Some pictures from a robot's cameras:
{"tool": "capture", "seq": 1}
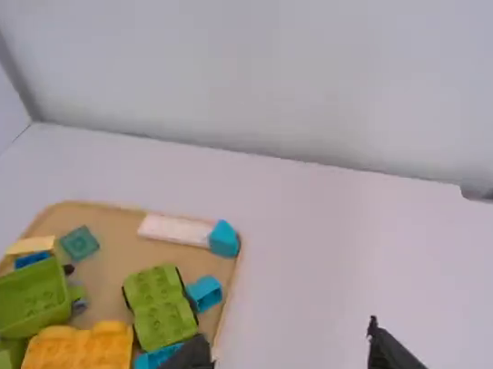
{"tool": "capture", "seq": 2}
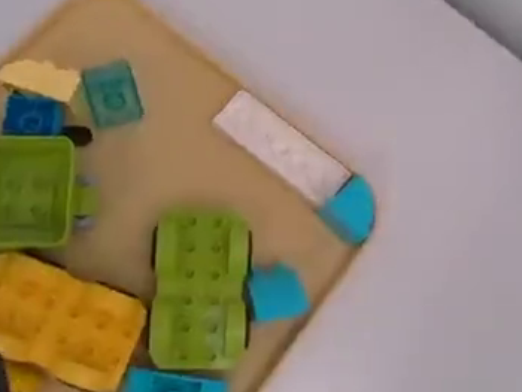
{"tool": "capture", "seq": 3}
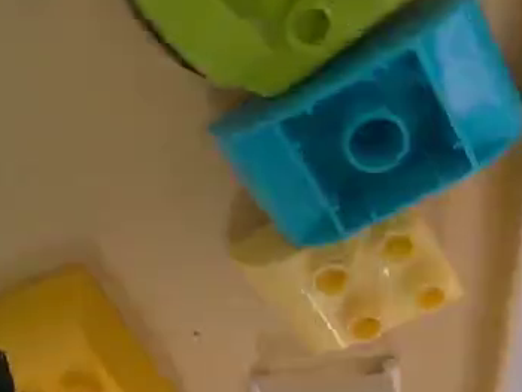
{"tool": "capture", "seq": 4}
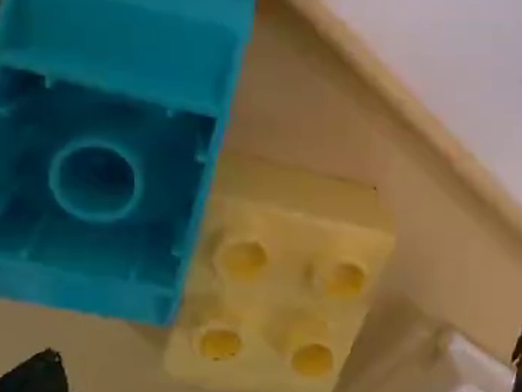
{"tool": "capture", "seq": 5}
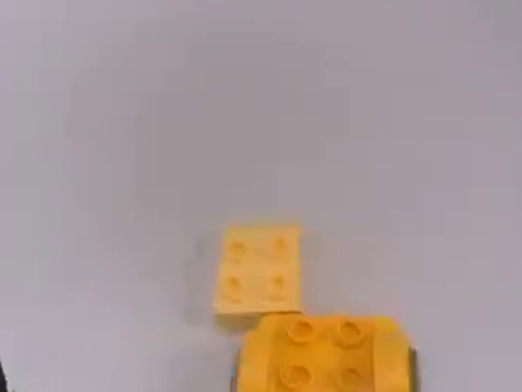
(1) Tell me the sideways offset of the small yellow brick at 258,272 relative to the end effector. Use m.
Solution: 0.013 m left
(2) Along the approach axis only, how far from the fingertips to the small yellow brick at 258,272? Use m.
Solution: about 0.116 m
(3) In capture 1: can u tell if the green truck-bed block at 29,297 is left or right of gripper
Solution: left
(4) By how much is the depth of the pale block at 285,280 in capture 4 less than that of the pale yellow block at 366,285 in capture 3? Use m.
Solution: 0.039 m
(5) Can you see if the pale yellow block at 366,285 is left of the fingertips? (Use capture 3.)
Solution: no
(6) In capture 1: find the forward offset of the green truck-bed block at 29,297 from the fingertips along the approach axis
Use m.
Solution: about 0.206 m
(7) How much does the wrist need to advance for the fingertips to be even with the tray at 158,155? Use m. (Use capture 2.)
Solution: about 0.286 m
